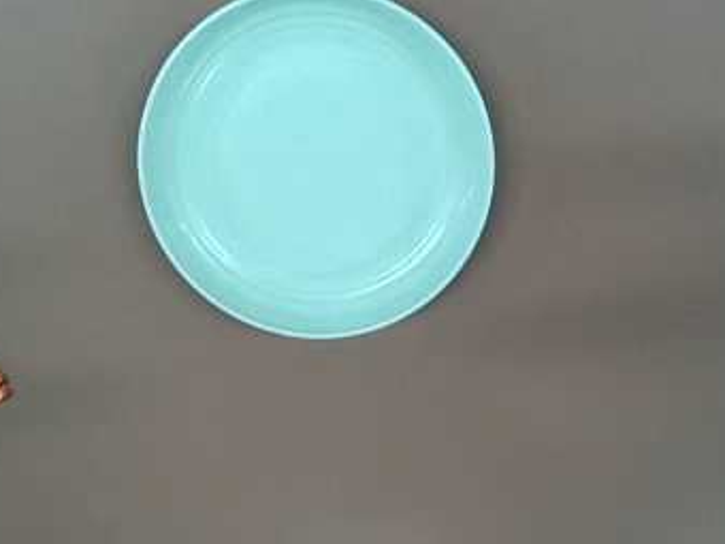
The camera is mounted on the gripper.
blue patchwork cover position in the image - Not found
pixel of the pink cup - Not in the image
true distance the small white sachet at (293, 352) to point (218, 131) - Not in view
